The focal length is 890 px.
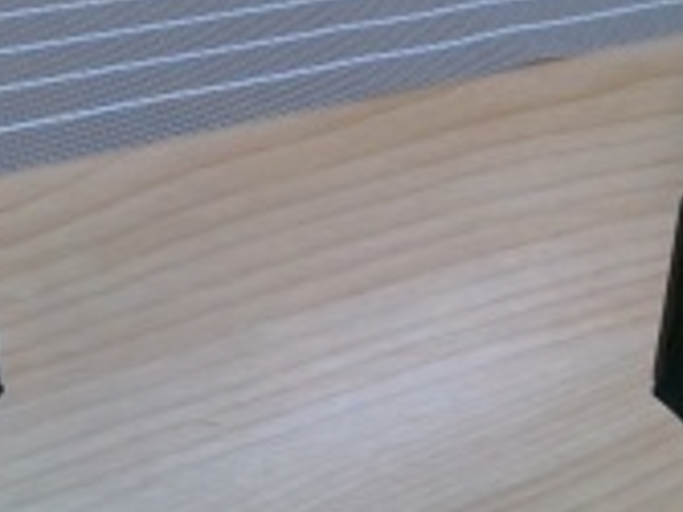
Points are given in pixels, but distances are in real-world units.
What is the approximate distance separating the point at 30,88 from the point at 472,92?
114 millimetres

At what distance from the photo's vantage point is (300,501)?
16.7cm

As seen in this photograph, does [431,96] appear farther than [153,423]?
Yes

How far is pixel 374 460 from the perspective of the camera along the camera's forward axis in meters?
0.174

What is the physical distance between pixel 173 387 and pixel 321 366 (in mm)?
30

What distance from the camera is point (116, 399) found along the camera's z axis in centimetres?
16.9

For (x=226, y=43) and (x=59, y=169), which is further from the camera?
(x=226, y=43)

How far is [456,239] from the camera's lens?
210mm

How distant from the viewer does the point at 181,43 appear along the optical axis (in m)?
0.225

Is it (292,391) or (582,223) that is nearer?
(292,391)

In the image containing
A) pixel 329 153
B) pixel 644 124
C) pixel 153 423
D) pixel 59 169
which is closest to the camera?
pixel 153 423

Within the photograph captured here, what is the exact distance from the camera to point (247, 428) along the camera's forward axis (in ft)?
0.564

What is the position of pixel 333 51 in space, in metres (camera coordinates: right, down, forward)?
(-0.003, -0.055, 0.236)

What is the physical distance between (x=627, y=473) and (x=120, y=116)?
13.5 cm

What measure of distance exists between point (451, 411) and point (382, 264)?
36 mm

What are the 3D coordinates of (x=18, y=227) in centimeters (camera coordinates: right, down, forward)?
(-6.9, -0.6, 18.4)

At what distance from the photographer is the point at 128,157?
20.1 centimetres

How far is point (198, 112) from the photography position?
0.701ft

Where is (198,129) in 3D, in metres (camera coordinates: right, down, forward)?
(-0.035, -0.031, 0.210)

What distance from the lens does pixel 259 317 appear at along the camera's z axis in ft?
0.610

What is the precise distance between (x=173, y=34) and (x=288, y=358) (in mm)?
96

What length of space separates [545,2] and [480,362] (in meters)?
0.129

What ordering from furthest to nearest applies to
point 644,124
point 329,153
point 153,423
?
point 644,124
point 329,153
point 153,423
